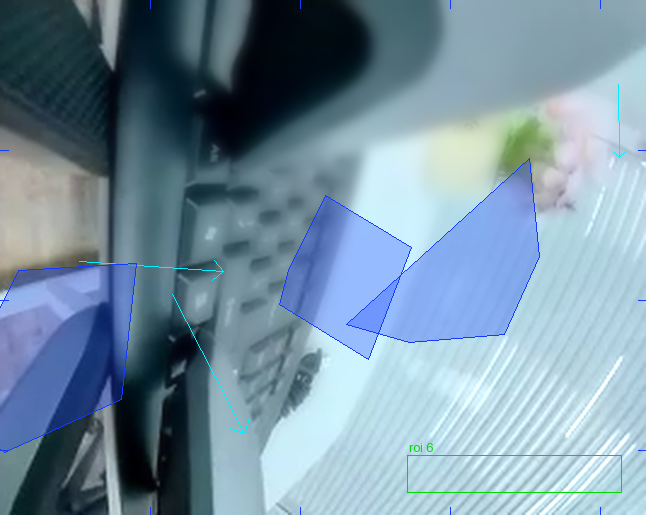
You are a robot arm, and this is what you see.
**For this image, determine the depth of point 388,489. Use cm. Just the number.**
73

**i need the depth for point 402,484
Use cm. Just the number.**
72

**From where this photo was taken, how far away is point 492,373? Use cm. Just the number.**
64

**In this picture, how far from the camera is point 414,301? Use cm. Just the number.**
69

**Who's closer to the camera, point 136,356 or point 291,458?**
point 136,356

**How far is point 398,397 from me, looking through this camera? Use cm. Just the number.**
71

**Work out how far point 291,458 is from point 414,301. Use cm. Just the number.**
35

